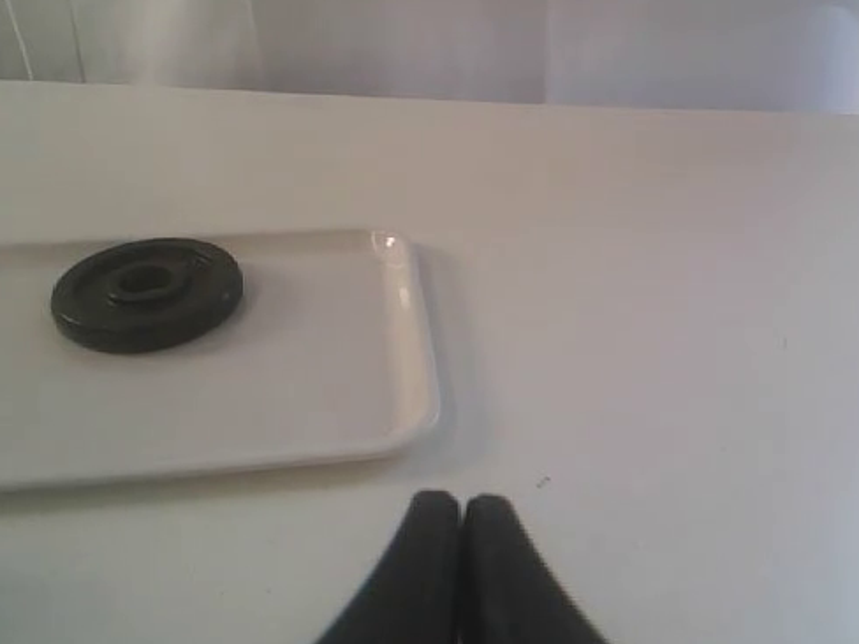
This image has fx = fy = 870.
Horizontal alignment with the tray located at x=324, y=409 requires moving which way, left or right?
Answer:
left
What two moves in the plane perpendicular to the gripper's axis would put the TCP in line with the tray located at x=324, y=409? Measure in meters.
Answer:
0.059 left and 0.106 down
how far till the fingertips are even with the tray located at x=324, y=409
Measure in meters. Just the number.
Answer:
0.257
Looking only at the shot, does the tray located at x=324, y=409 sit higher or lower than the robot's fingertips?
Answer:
higher
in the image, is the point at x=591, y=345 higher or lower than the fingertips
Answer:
higher
